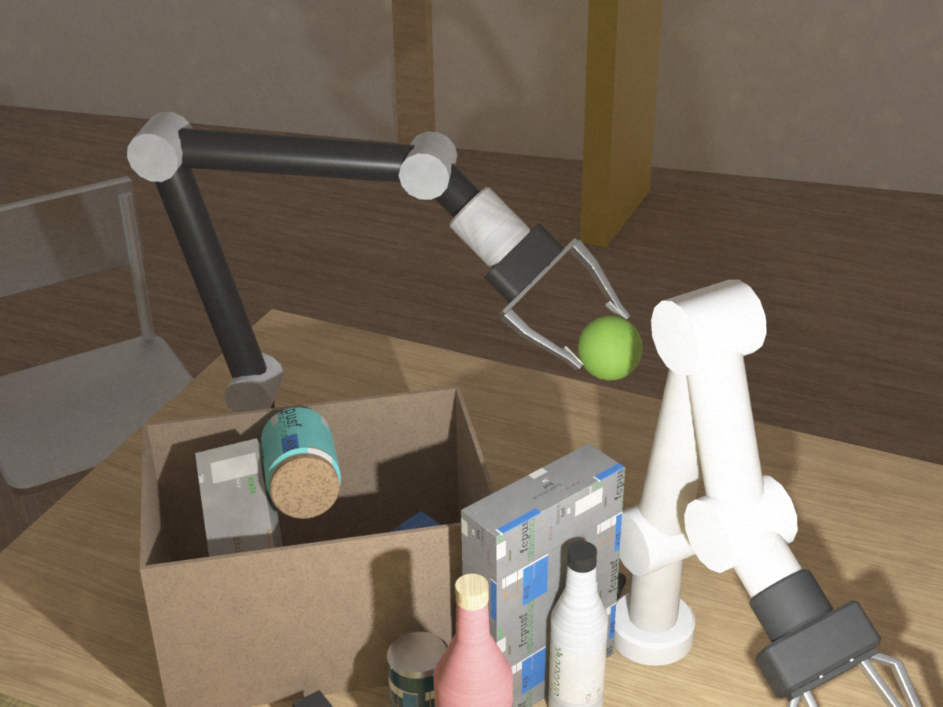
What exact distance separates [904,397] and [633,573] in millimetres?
2323

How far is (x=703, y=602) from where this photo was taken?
1613 millimetres

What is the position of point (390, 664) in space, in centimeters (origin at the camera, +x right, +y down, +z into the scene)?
(-8.3, 32.2, 137.2)

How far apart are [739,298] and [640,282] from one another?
286.6 cm

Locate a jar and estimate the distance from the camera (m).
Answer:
(300, 463), 1.460 m

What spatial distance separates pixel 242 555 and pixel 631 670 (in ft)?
1.555

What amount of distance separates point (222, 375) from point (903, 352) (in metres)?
2.350

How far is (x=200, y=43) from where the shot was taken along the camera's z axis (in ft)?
16.475

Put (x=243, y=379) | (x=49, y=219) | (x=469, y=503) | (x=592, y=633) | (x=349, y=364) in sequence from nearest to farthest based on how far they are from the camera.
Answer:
(x=592, y=633) < (x=469, y=503) < (x=243, y=379) < (x=349, y=364) < (x=49, y=219)

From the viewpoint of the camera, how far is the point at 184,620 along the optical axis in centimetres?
139.6

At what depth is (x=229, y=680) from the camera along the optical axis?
1.455 m

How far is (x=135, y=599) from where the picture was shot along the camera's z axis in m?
1.630

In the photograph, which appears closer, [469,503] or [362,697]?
[362,697]

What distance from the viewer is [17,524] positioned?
3.040 m

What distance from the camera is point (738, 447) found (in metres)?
1.277

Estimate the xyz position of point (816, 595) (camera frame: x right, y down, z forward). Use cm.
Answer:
(32.8, 23.1, 126.1)

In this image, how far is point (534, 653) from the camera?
1435 millimetres
